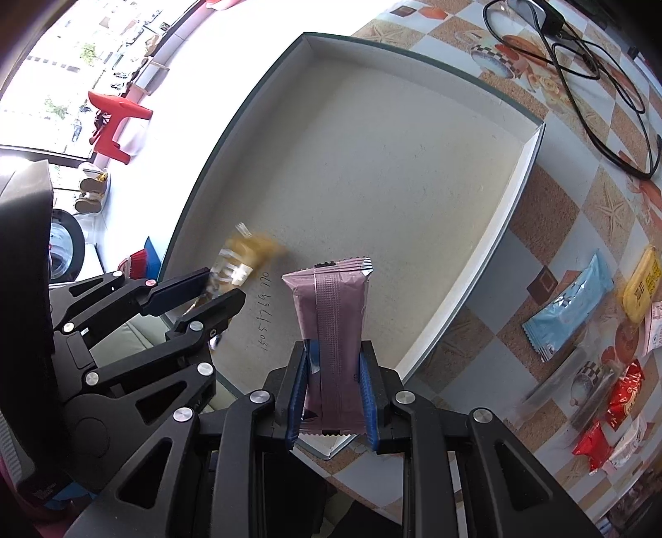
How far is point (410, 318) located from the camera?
0.551 feet

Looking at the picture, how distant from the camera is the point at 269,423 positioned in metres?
0.07

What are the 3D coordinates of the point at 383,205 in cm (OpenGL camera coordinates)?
(3.5, 5.2, -16.8)

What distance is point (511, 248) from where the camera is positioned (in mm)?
157

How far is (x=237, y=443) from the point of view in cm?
5.2

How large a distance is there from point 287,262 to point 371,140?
0.11 m

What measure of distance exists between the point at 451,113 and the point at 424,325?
0.527 ft

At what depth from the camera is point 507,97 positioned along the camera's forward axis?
11.0 centimetres

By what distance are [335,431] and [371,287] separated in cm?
10.0

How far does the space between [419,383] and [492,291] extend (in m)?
0.09

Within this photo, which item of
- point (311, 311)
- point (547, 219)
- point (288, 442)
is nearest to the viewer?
point (288, 442)

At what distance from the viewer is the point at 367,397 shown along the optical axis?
0.260 ft

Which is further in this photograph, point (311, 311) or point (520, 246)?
point (520, 246)

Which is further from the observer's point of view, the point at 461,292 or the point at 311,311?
the point at 461,292

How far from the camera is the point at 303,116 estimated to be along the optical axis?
0.580 ft

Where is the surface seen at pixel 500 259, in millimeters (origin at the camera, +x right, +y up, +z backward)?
(124, 16, -160)

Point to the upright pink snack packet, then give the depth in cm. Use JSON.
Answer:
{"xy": [333, 331], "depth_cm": 9.9}

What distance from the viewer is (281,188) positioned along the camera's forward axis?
0.613 ft
